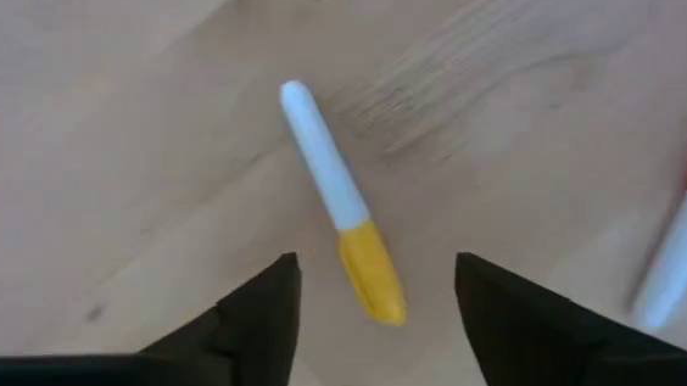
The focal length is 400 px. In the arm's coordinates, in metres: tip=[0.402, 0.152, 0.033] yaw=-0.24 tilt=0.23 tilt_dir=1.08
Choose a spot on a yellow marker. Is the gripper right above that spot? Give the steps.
Yellow marker: pixel (341, 203)
Going straight down, the gripper lands at: (365, 247)
Error right in the picture: about -0.008 m
Error up in the picture: about 0.015 m
Picture right, in the arm's axes = (cos(yaw), sin(yaw)) = (cos(-0.24), sin(-0.24)) = (0.971, -0.238)
Picture up, in the arm's axes = (-sin(yaw), cos(yaw)) = (0.238, 0.971)
Move = error right * picture right + error up * picture up = -0.008 * (0.971, -0.238) + 0.015 * (0.238, 0.971) = (-0.004, 0.016) m
Target = tip + move = (0.402, 0.152) + (-0.004, 0.016) = (0.398, 0.168) m
Length of the move = sqrt((-0.004)^2 + 0.016^2) = 0.016 m
Lined up (within 0.02 m)? 0.016 < 0.02, so yes
